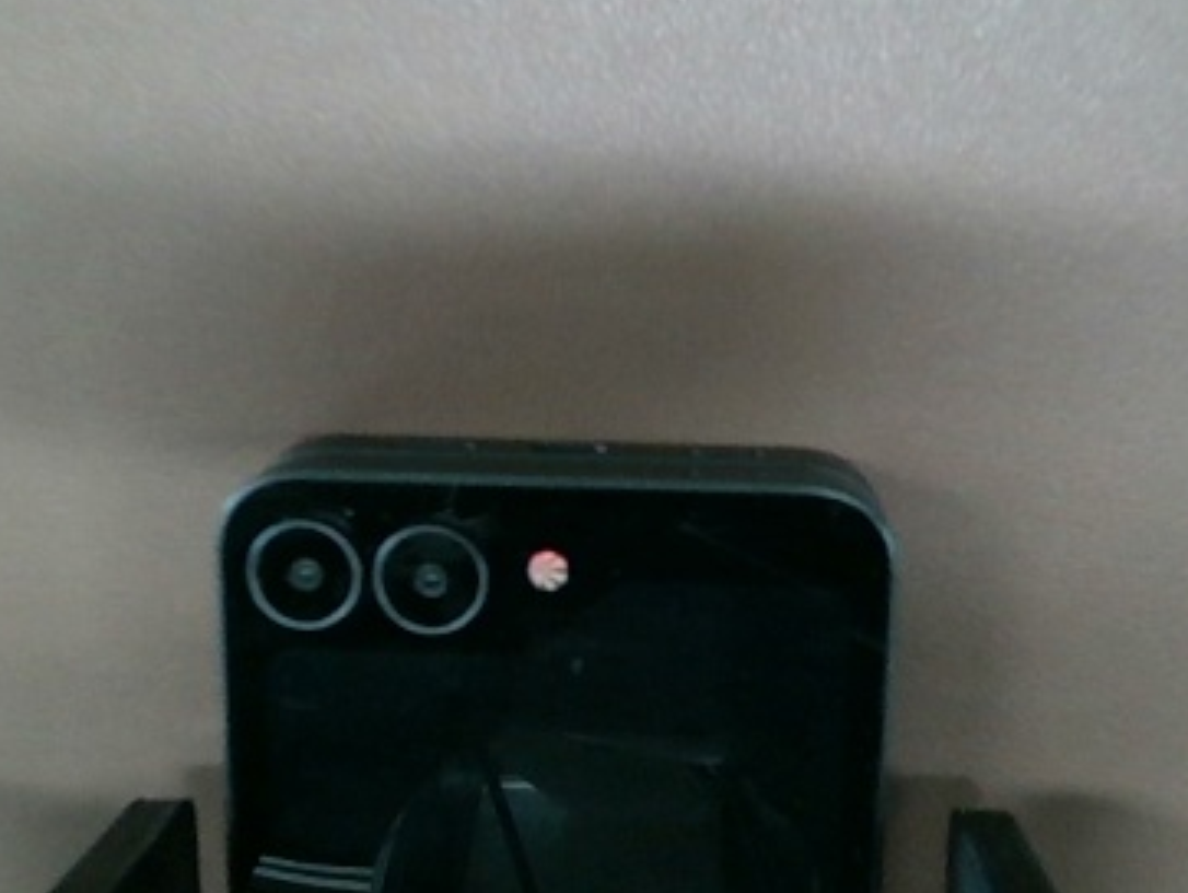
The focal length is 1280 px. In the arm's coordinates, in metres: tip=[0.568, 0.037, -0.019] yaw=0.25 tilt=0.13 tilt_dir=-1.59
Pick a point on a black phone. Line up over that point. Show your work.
Black phone: pixel (559, 802)
Spot straight below the gripper: (576, 836)
Offset right in the image ≈ 0.002 m
Offset up in the image ≈ 0.021 m
Image right, in the arm's axes = (cos(yaw), sin(yaw)) = (cos(0.25), sin(0.25)) = (0.969, 0.247)
Image up, in the arm's axes = (-sin(yaw), cos(yaw)) = (-0.247, 0.969)
Move = offset right × image right + offset up × image up = 0.002 × (0.969, 0.247) + 0.021 × (-0.247, 0.969) = (-0.003, 0.021) m
New position = tip + move = (0.568, 0.037) + (-0.003, 0.021) = (0.565, 0.058) m
Length of the move = √((-0.003)² + 0.021²) = 0.021 m
Lined up before moving (within 0.02 m)? 0.021 ≥ 0.02, so no
